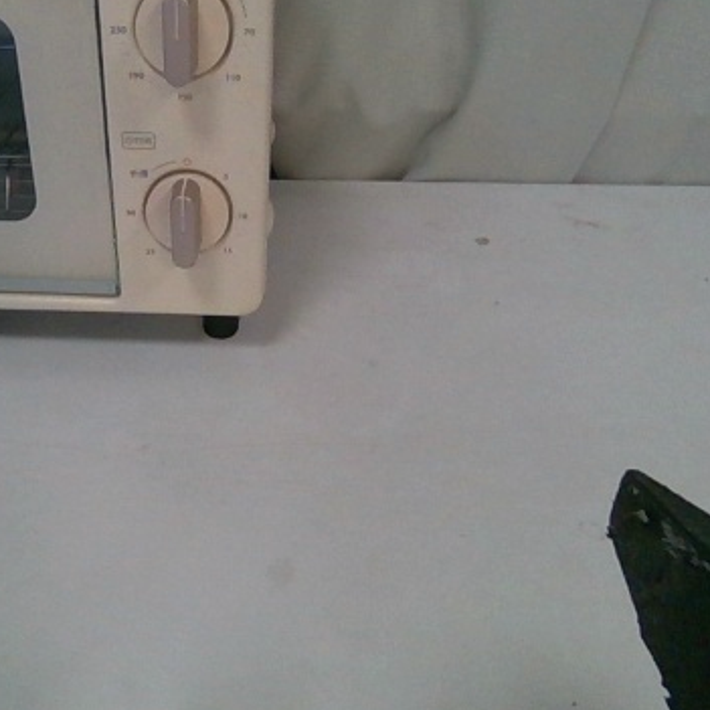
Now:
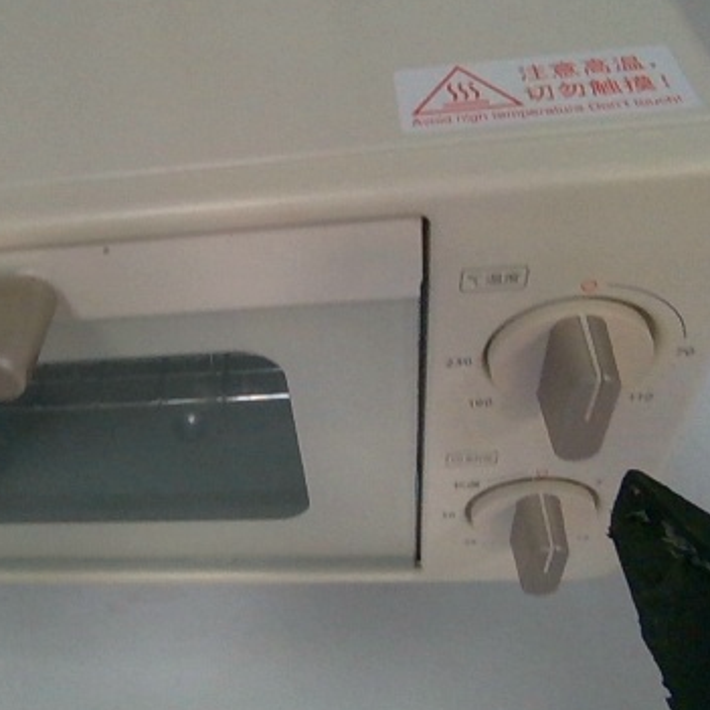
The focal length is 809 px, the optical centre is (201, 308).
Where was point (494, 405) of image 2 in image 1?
[145, 79]
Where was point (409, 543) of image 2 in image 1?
[110, 257]
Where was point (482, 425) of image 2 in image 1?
[140, 100]
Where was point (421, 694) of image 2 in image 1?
[112, 401]
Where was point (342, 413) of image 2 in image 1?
[52, 83]
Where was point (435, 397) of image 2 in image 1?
[108, 67]
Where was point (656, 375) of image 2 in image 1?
[237, 54]
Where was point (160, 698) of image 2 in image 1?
out of view
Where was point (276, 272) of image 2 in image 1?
out of view
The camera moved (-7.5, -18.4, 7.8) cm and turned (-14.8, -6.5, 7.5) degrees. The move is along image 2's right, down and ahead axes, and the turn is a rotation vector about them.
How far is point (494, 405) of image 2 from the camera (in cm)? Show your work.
Match in image 1: (145, 79)
Lens distortion: small
With the camera's turn undone = (145, 79) rotated by (14.8, 6.5, -7.5) degrees = (188, -164)
Shift in y = -164 − 405 = -569 px
Pixels from centre = -164 − 308 = -472 px
Depth = (focal length × move down − pixels from centre × move ahead) / shift = (809 × (-18.4) − (-472) × 7.8) / (-569) = (-14885.6 − (-3681.6)) / (-569) = -11204 / (-569) = 19.7 cm
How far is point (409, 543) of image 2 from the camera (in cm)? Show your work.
Match in image 1: (110, 257)
Lens distortion: small
With the camera's turn undone = (110, 257) rotated by (14.8, 6.5, -7.5) degrees = (180, 47)
Shift in y = 47 − 543 = -496 px
Pixels from centre = 47 − 308 = -261 px
Depth = (focal length × move down − pixels from centre × move ahead) / shift = (809 × (-18.4) − (-261) × 7.8) / (-496) = (-14885.6 − (-2035.8)) / (-496) = -12849.8 / (-496) = 25.9 cm
